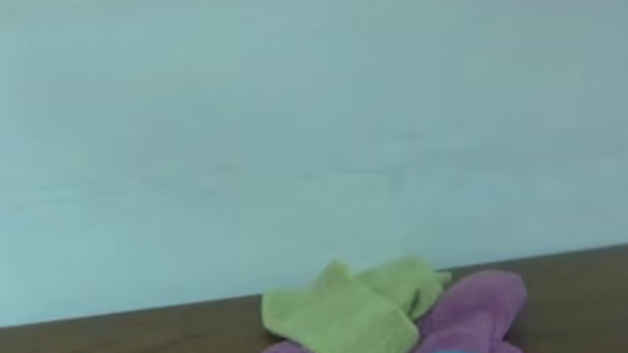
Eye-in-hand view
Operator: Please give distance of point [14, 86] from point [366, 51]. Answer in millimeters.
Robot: The distance from point [14, 86] to point [366, 51] is 382 mm.
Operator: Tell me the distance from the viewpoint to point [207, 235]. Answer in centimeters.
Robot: The camera sees point [207, 235] at a depth of 64.8 cm.
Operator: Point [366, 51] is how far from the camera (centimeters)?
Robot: The distance from the camera to point [366, 51] is 61.7 cm.
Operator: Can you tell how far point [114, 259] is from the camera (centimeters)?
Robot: The range from the camera to point [114, 259] is 64.4 cm.
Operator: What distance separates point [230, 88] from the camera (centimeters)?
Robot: Measured from the camera, point [230, 88] is 61.2 cm away.
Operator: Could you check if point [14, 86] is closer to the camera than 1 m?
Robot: yes
